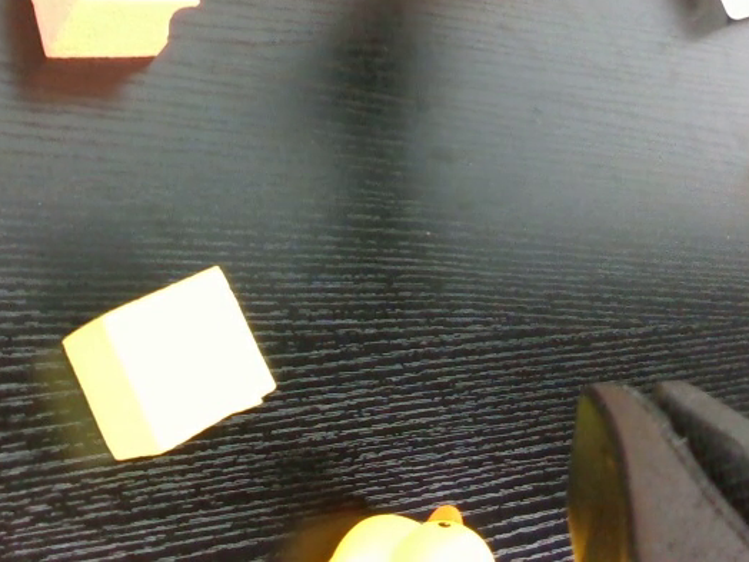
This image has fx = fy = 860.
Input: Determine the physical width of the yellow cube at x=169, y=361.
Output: Maybe 4.8 cm.
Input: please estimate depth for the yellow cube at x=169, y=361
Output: I'd estimate 21.8 cm.
